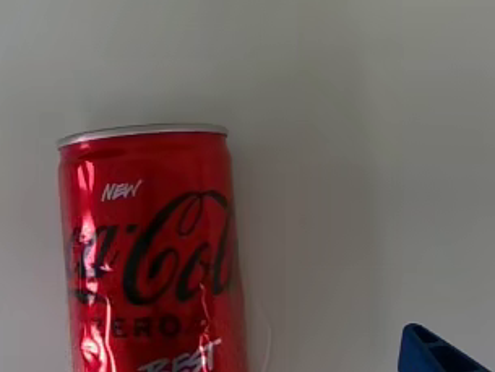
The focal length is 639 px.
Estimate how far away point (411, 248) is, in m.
0.202
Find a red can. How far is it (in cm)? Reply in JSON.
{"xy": [156, 318], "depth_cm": 16.7}
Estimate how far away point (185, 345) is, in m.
0.168
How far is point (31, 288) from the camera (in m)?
0.234
